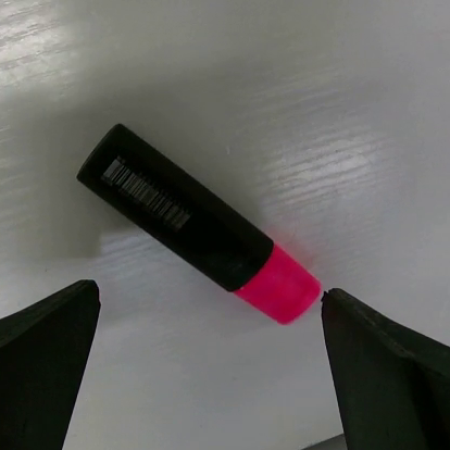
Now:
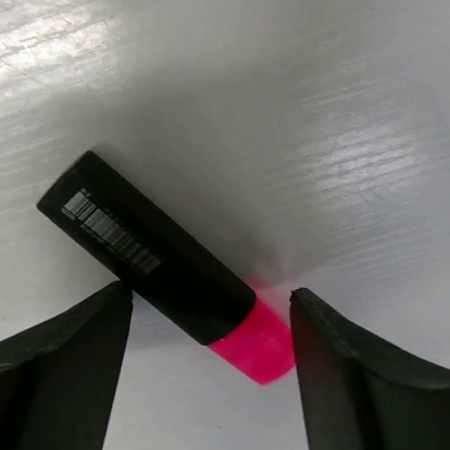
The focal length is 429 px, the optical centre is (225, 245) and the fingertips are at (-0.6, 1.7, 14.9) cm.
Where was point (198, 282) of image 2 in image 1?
[223, 233]
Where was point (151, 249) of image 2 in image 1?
[181, 206]
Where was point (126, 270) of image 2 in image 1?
[158, 227]
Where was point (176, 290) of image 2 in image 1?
[204, 242]
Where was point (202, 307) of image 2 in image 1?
[227, 255]
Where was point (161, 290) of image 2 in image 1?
[190, 243]
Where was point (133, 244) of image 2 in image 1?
[164, 202]
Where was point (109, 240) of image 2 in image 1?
[144, 201]
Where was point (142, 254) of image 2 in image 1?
[174, 211]
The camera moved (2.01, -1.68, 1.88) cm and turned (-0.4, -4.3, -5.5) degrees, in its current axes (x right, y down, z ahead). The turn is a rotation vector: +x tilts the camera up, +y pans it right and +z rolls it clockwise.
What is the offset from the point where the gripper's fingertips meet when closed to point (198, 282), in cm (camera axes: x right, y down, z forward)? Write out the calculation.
Match in image 1: (223, 233)
Lens distortion: small
Without the rotation = (223, 233) rotated by (0.4, 4.3, 5.5) degrees = (257, 231)
Parallax in x = 257 - 198 = 59 px
Pixels from centre = 257 - 225 = 32 px
Depth = (focal length × move right - pixels from centre × move ahead) / parallax = (429 × 2.01 - 32 × 1.88) / 59 = (862.29 - 60.16) / 59 = 802.13 / 59 = 13.6 cm
Right of the camera = (x - centre x) × depth / focal length = (198 - 225) × 13.6 / 429 = -0.9 cm
Down from the camera = (y - centre y) × depth / focal length = (282 - 245) × 13.6 / 429 = 1.2 cm
Offset = (right, down, depth) - fingertips = (-0.9, 1.2, 13.6) - (-0.6, 1.7, 14.9) = (-0.3, -0.5, -1.3) cm
If I closed now, would that point be between the fingertips? maybe
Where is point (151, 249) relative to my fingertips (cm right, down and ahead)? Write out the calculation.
Match in image 1: (181, 206)
Lens distortion: small
Without the rotation = (181, 206) rotated by (0.4, 4.3, 5.5) degrees = (217, 201)
Parallax in x = 217 - 151 = 66 px
Pixels from centre = 217 - 225 = -8 px
Depth = (focal length × move right - pixels from centre × move ahead) / parallax = (429 × 2.01 - (-8) × 1.88) / 66 = (862.29 - (-15.04)) / 66 = 877.33 / 66 = 13.3 cm
Right of the camera = (x - centre x) × depth / focal length = (151 - 225) × 13.3 / 429 = -2.3 cm
Down from the camera = (y - centre y) × depth / focal length = (249 - 245) × 13.3 / 429 = 0.1 cm
Offset = (right, down, depth) - fingertips = (-2.3, 0.1, 13.3) - (-0.6, 1.7, 14.9) = (-1.7, -1.6, -1.6) cm
If I closed now, would that point be between the fingertips? no
